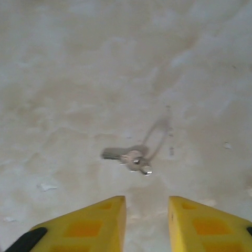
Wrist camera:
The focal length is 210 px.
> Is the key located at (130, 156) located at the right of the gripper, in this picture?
nope
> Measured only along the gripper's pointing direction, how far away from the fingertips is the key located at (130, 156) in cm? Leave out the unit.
6.7
